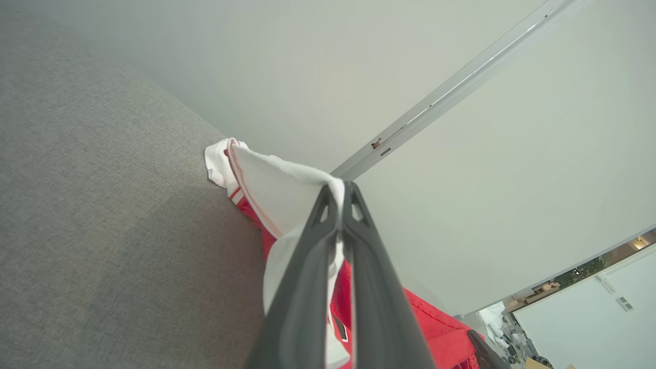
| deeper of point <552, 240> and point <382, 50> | Point <552, 240> |
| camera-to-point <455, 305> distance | 122 centimetres |
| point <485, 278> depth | 111 centimetres |
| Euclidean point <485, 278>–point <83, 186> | 137 centimetres |
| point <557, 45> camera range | 59 centimetres |
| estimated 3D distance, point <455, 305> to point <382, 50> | 124 centimetres |
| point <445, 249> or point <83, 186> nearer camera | Point <83, 186> |
